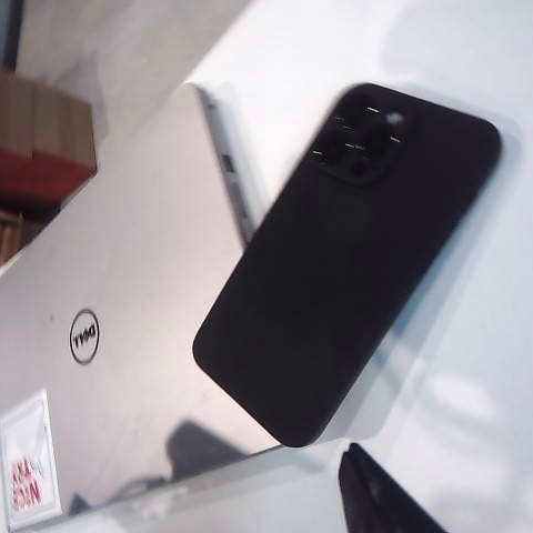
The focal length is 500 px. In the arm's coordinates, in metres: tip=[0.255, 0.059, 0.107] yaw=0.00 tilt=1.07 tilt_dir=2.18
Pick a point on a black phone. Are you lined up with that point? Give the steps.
Black phone: at (349, 257)
Going straight down, the gripper lands at: (468, 433)
Offset right in the picture ≈ -0.034 m
Offset up in the picture ≈ 0.074 m
Picture right, in the arm's axes = (cos(yaw), sin(yaw)) = (cos(0.00), sin(0.00)) = (1.000, 0.000)
Picture up, in the arm's axes = (-sin(yaw), cos(yaw)) = (0.000, 1.000)
Move = offset right × picture right + offset up × picture up = -0.034 × (1.000, 0.000) + 0.074 × (0.000, 1.000) = (-0.034, 0.074) m
Goal = tip + move = (0.255, 0.059) + (-0.034, 0.074) = (0.221, 0.133) m
Length of the move = √((-0.034)² + 0.074²) = 0.081 m
Lined up (within 0.02 m)? 0.081 ≥ 0.02, so no
